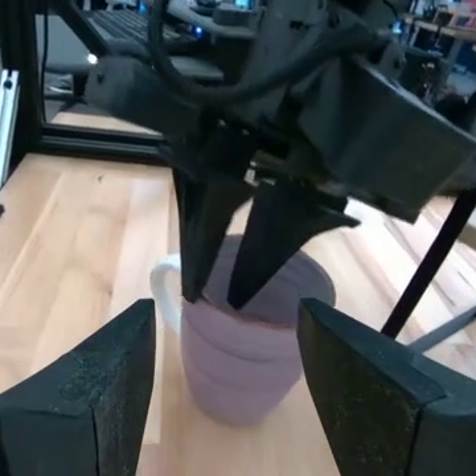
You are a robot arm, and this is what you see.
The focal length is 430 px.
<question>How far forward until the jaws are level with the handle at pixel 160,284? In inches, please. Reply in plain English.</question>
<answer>Measured along the approach axis, the fingertips are short of the handle at pixel 160,284 by 6.9 in.</answer>
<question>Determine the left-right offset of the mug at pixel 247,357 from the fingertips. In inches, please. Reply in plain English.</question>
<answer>Taken left-right from the claw, the mug at pixel 247,357 is located 0.7 in right.</answer>
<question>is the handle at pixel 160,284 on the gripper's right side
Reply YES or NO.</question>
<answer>NO.</answer>
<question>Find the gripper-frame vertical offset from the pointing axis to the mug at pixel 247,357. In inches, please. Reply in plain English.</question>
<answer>The gripper's vertical error to the mug at pixel 247,357, expressed in its own frame, is 3.0 in down.</answer>
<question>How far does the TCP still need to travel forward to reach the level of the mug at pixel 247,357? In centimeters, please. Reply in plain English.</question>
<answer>The gripper's remaining advance to be level with the mug at pixel 247,357 is 8.9 cm.</answer>
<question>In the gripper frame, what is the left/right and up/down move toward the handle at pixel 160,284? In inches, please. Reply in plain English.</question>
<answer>To line the gripper up with the handle at pixel 160,284 in its own frame, it should move 1.3 in left and 3.1 in down.</answer>
